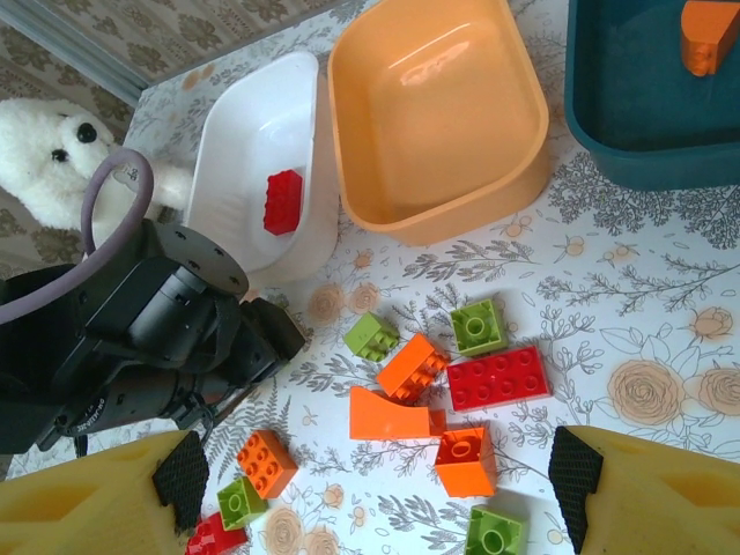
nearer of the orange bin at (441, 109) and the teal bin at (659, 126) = teal bin
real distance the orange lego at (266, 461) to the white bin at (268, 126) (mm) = 375
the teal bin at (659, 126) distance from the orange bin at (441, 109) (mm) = 182
